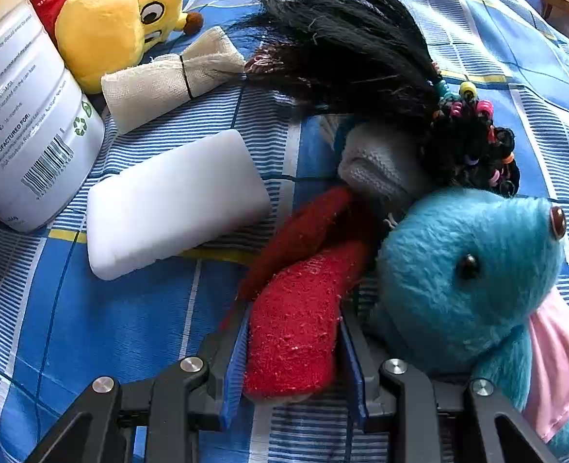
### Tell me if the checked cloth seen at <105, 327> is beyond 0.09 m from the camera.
Yes

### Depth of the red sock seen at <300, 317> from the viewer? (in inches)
Roughly 3.9 in

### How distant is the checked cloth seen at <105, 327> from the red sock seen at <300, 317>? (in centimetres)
Roughly 10.8 cm

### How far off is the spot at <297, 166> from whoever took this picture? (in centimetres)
Roughly 16.0 cm

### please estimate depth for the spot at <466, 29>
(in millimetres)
Roughly 207 mm

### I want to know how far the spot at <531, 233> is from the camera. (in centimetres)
Roughly 6.0 cm

